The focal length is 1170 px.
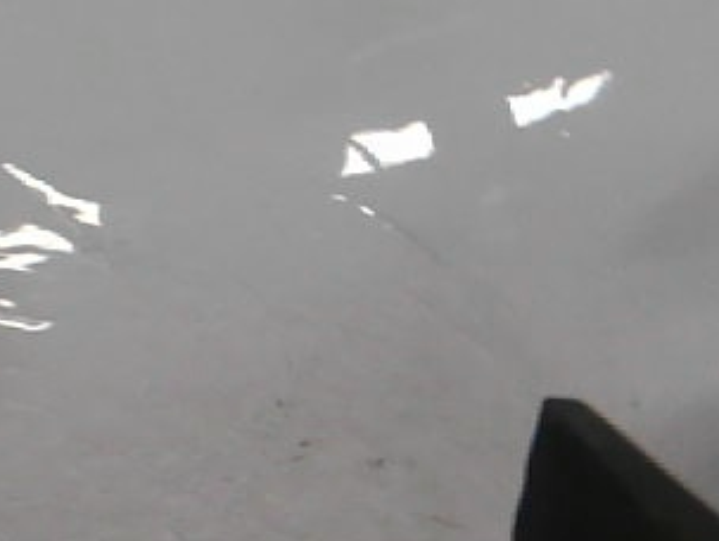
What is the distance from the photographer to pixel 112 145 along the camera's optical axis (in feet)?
0.77

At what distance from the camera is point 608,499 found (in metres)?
0.10

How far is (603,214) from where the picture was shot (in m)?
0.31

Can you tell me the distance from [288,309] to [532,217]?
72 millimetres

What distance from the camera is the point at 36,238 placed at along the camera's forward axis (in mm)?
228

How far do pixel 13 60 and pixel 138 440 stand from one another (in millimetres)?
82

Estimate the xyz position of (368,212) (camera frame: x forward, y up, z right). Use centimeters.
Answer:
(27.1, 1.3, 0.2)

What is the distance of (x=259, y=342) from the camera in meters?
0.26

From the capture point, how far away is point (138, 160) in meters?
0.24

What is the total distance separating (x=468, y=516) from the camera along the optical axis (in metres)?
0.29

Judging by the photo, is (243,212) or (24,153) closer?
(24,153)

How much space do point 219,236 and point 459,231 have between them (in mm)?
64

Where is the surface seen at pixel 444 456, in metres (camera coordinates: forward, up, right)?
(0.286, -0.043, 0.019)

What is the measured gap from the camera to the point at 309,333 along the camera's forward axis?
26.3 cm

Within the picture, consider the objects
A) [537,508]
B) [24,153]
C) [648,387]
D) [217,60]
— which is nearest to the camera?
[537,508]

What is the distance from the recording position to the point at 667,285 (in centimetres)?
32.2

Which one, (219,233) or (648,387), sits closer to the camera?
(219,233)

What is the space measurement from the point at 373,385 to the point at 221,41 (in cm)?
8.6

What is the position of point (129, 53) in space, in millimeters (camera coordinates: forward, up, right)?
(236, 45, -47)

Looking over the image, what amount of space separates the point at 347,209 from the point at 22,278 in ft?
0.25

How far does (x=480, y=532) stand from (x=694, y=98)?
0.421 ft

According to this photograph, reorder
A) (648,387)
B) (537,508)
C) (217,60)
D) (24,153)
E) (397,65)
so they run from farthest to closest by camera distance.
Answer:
(648,387) → (397,65) → (217,60) → (24,153) → (537,508)

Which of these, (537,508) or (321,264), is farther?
(321,264)
